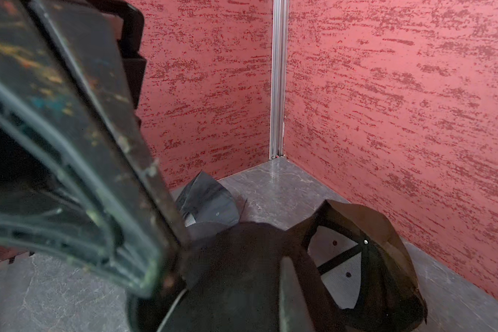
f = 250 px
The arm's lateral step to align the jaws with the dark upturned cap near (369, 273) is 16 centimeters right.
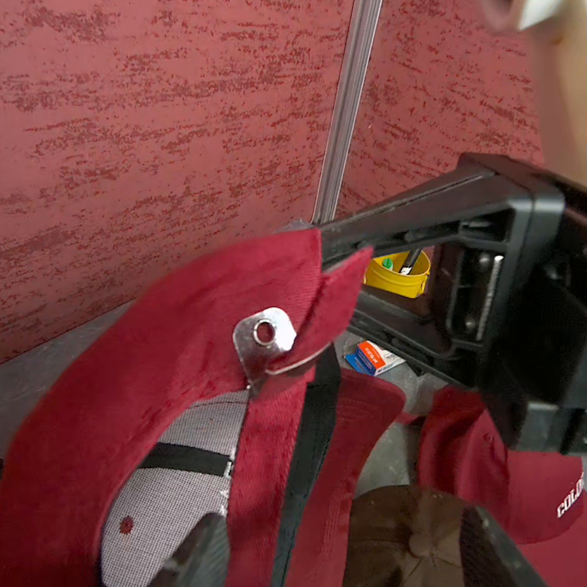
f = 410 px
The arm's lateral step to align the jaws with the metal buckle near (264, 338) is 2 centimeters left.
